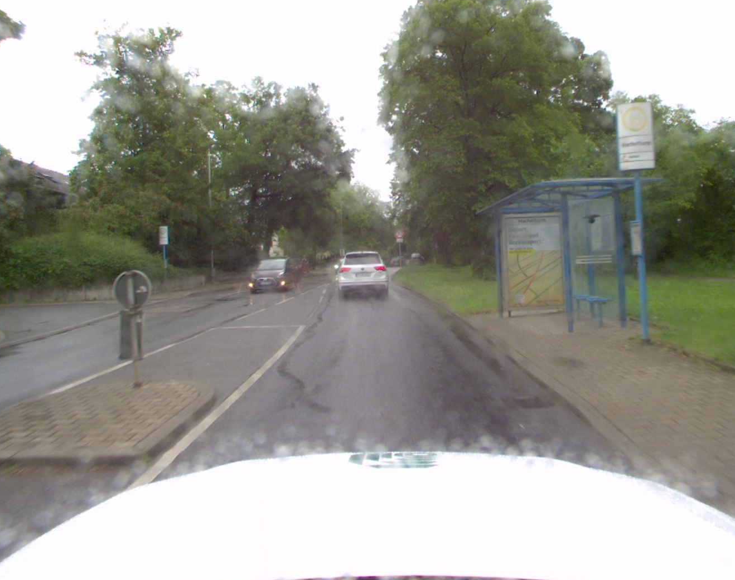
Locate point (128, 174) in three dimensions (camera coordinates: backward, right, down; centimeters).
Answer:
(-2958, -1298, -628)

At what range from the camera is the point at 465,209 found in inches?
920

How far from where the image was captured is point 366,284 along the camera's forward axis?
60.5 ft

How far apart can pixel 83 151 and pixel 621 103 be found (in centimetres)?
3631

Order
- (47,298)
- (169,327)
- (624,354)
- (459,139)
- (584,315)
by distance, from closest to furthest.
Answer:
(624,354) < (584,315) < (169,327) < (47,298) < (459,139)

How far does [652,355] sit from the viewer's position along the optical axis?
6.68 metres

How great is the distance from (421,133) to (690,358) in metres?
17.9

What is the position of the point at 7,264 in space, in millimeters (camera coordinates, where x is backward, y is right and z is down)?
(-20947, -13588, -1016)

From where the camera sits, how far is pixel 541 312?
11251mm

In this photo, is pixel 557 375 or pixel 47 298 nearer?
pixel 557 375

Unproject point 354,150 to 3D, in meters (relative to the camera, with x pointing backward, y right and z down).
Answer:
(-45.71, -1.03, -11.91)

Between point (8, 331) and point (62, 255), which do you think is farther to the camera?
point (62, 255)

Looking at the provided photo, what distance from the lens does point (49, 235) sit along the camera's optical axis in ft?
73.7

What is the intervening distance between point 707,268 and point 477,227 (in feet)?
71.5

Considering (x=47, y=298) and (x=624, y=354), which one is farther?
(x=47, y=298)

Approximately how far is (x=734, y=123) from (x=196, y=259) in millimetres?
40743

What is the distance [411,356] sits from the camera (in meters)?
7.81

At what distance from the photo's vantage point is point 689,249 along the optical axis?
4662cm

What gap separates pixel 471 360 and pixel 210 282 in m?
29.4

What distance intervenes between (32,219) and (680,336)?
1017 inches

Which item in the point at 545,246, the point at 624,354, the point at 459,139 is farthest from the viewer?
the point at 459,139

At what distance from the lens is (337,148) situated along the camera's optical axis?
42576mm

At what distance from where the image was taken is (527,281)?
1133 centimetres
